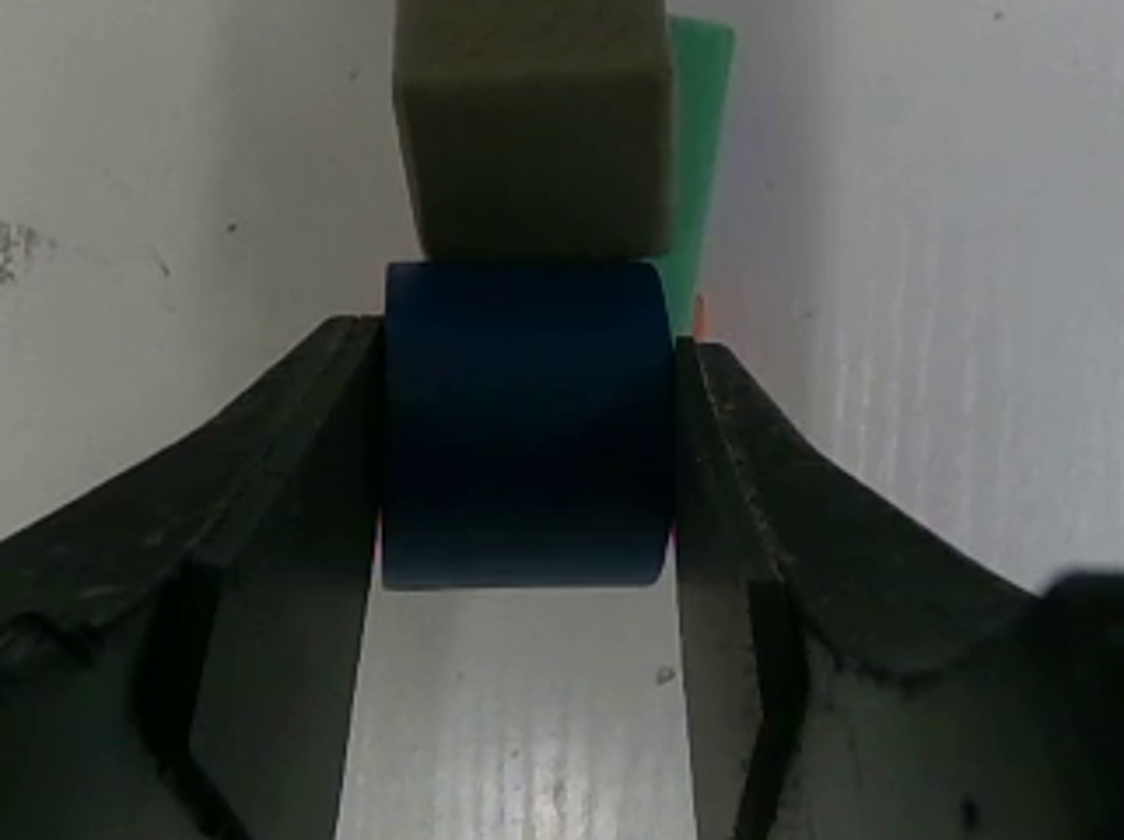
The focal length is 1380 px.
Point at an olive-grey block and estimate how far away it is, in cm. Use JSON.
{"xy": [530, 29], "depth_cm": 14.2}
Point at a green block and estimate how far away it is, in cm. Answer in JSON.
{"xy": [702, 40], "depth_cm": 19.8}
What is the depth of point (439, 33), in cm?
14.2
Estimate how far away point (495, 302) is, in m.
0.147
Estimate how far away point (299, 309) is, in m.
0.204
